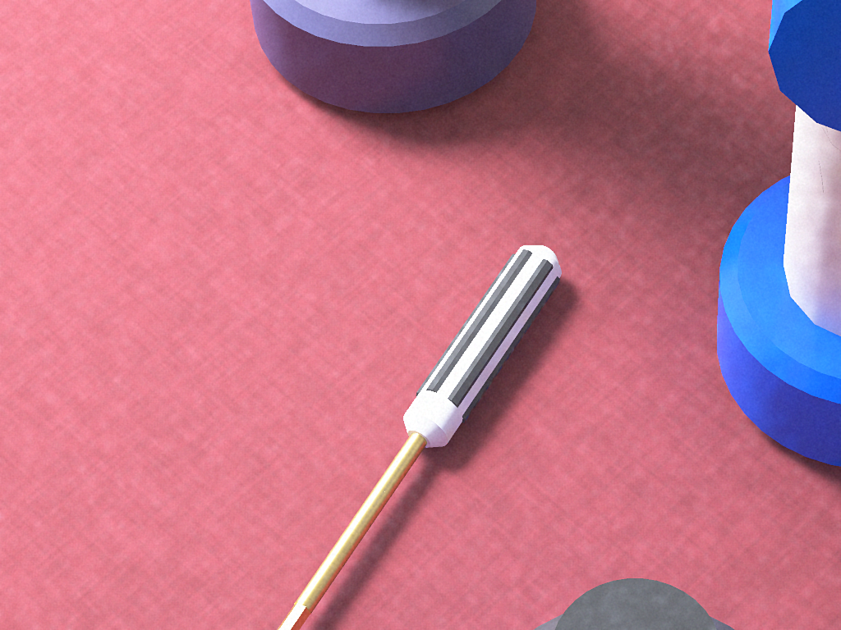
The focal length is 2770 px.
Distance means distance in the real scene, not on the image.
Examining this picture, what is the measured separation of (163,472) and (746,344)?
143 mm

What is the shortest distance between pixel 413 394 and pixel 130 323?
75 millimetres

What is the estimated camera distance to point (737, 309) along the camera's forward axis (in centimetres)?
64.3

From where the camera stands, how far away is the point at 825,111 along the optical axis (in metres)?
0.553

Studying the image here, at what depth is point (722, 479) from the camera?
2.152 feet

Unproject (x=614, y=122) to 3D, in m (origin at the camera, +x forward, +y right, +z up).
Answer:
(0.718, 0.050, 0.050)

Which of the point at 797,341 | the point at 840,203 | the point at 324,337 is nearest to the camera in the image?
the point at 840,203

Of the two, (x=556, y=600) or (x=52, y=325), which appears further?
(x=52, y=325)

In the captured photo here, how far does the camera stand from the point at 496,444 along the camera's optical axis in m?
0.665

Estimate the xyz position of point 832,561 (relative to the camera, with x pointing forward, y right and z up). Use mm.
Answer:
(642, 95, -57)

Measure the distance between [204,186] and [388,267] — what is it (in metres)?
0.055

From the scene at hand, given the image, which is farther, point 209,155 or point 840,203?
point 209,155

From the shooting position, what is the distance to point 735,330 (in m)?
0.642

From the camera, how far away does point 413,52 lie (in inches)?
27.54

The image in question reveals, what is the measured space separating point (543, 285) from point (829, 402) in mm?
84

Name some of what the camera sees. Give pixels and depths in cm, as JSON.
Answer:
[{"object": "screwdriver", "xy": [448, 395], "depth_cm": 65.9}]

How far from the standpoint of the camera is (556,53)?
73.2 centimetres

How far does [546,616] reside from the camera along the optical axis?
638mm
